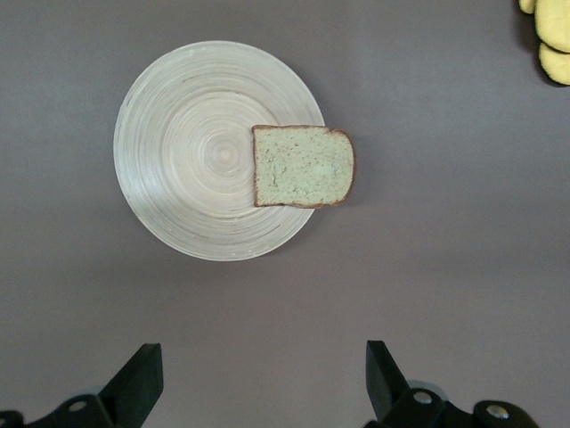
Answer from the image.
Q1. what depth is the plate at pixel column 187, row 152 at
Give it in millimeters.
A1. 510mm

Q2. Kindly provide the distance between the bread at pixel column 301, row 167 and the plate at pixel column 187, row 152. Give it in millimeters.
A2. 173mm

Q3. Is the bread at pixel column 301, row 167 less than 740mm away from where the picture was taken? Return a boolean.
A3. true

Q4. is point column 126, row 245 closer than 1000mm to the camera
Return a boolean.
A4. true

Q5. need distance point column 126, row 245 to point column 289, row 59
Give it in millimeters.
A5. 380mm

Q6. Need depth of point column 229, row 308 from the camera. Give it in millimeters.
A6. 564mm

Q7. What's the distance from my viewpoint to point column 461, row 389, in millimeters?
A7. 584mm

Q8. Distance from point column 461, row 389 to point column 499, row 128, in millimeters?
A8. 431mm

